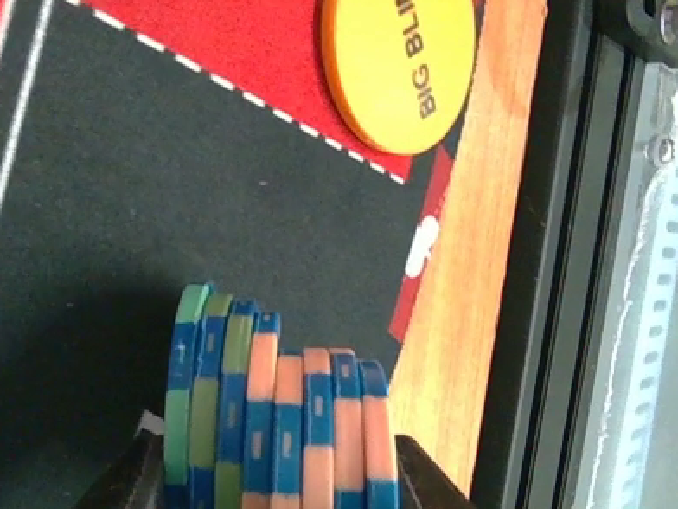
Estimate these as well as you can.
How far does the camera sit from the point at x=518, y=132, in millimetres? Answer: The camera is 196 millimetres from the point at x=518, y=132.
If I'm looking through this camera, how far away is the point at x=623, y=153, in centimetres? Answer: It's roughly 24.6 centimetres from the lens.
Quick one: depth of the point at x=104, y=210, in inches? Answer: 3.9 inches or so.
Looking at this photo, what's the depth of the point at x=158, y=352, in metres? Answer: Its depth is about 0.110 metres.
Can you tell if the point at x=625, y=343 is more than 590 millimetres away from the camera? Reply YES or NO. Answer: NO
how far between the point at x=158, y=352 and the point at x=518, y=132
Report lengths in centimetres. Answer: Around 12.7 centimetres.
